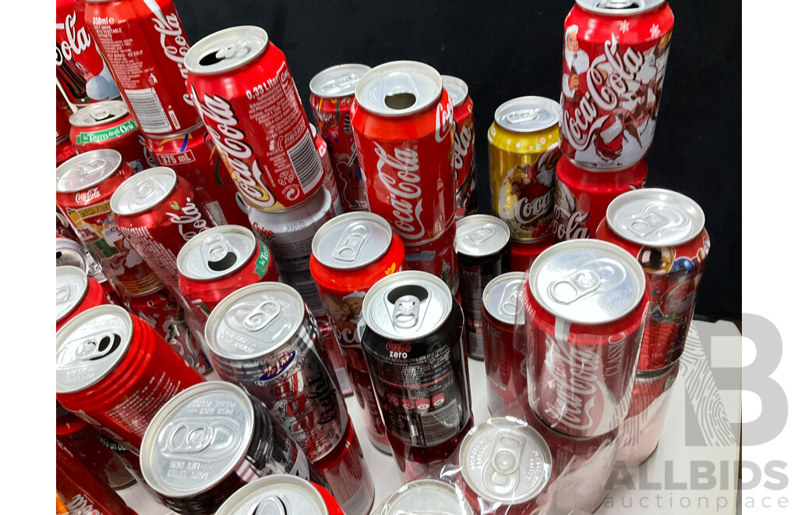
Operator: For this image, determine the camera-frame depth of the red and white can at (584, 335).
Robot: 11 inches from the camera.
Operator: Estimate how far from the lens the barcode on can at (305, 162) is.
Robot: Depth: 16 inches.
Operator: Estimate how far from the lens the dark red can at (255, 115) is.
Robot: I'd say 15 inches.
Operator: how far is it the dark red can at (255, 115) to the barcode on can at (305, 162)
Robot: Roughly 2 inches.
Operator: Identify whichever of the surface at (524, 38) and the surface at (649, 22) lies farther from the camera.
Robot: The more distant is the surface at (524, 38).
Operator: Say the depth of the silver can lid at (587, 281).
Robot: 12 inches.
